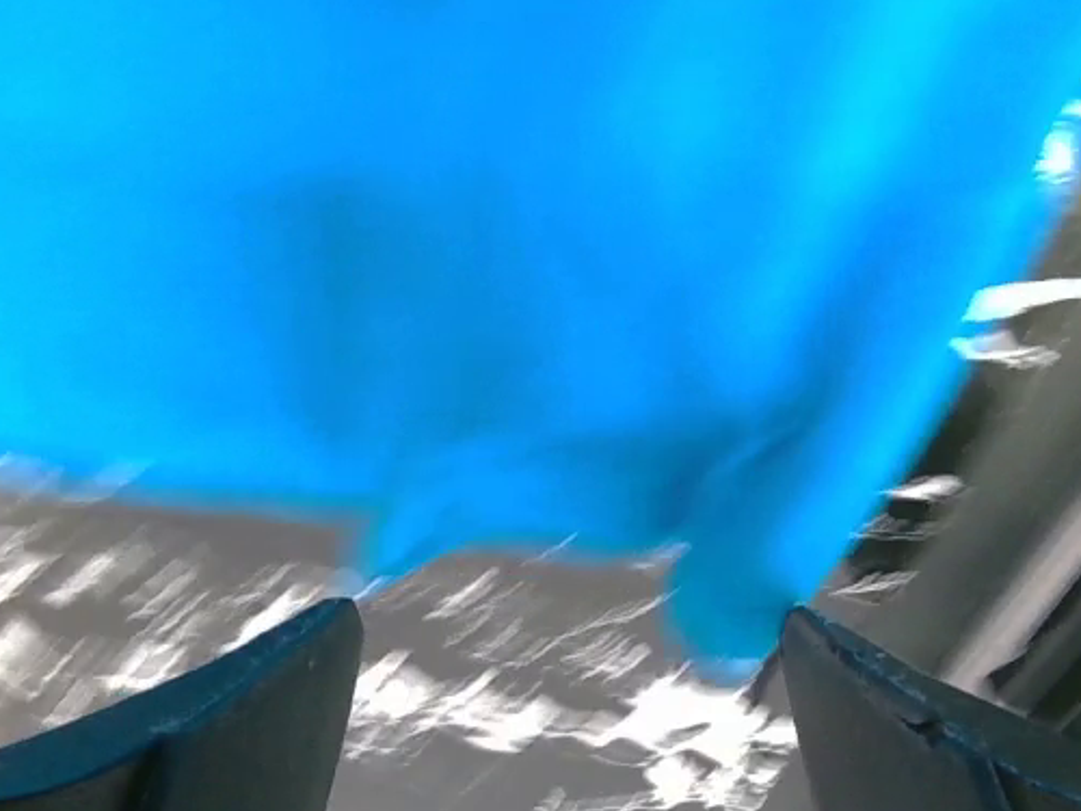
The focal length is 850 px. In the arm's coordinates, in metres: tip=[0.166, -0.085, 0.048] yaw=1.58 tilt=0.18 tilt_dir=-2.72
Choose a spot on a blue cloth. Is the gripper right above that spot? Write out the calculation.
Blue cloth: pixel (455, 267)
Going straight down, the gripper lands at: (587, 469)
Gap right in the picture ≈ -0.026 m
Gap up in the picture ≈ 0.046 m
Picture right, in the arm's axes = (cos(yaw), sin(yaw)) = (cos(1.58), sin(1.58)) = (-0.009, 1.000)
Picture up, in the arm's axes = (-sin(yaw), cos(yaw)) = (-1.000, -0.009)
Move = gap right × picture right + gap up × picture up = -0.026 × (-0.009, 1.000) + 0.046 × (-1.000, -0.009) = (-0.046, -0.026) m
New position = tip + move = (0.166, -0.085) + (-0.046, -0.026) = (0.120, -0.111) m
Distance to move = √((-0.046)² + (-0.026)²) = 0.053 m
Lined up (within 0.02 m)? 0.053 ≥ 0.02, so no
